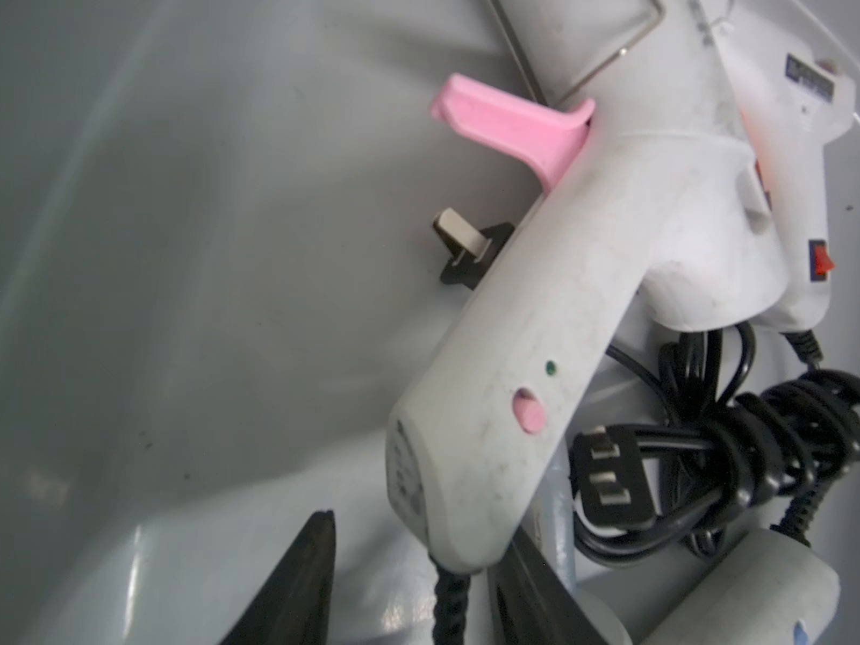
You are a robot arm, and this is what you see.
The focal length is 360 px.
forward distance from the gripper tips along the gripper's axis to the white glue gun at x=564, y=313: 12 millimetres
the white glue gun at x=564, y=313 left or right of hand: Right
